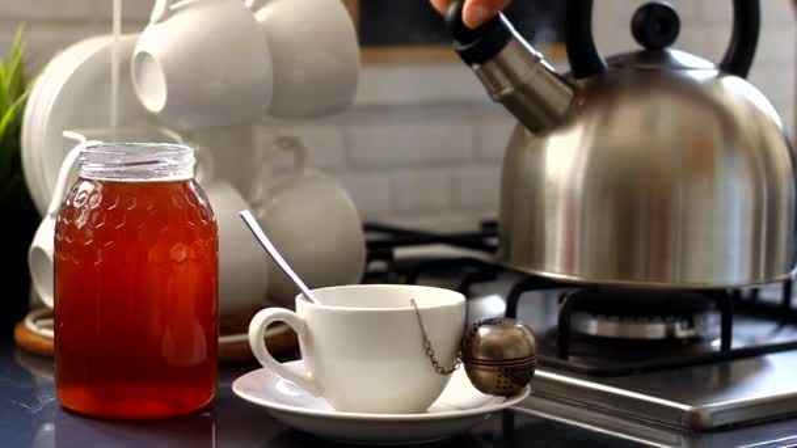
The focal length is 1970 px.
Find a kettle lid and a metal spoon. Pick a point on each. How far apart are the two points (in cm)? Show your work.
Kettle lid: at (660, 60), depth ≈ 135.9 cm
Metal spoon: at (277, 256), depth ≈ 112.4 cm
Gap in the image plane ≈ 28.2 cm
Depth gap = 135.9 − 112.4 = 23.5 cm
Straight-line distance = √(gap in the image plane² + depth gap²) = √(28.2² + 23.5²) = 36.7 cm
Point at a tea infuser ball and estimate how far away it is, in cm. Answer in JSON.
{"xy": [500, 356], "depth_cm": 109.2}
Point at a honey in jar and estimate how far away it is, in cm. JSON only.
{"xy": [135, 286], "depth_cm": 113.3}
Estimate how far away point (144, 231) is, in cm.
113.3
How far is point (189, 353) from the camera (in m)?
1.15
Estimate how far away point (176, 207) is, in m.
1.15
